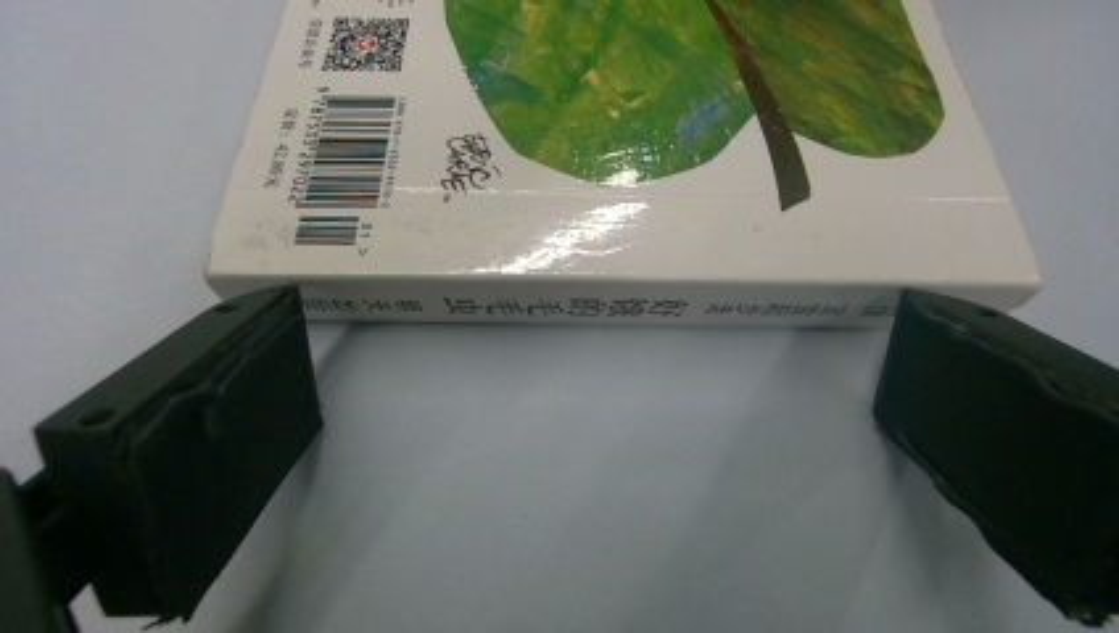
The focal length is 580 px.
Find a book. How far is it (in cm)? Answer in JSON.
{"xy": [610, 162], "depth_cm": 8.9}
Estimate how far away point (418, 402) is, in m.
0.098
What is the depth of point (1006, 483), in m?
0.066
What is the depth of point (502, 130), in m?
0.091
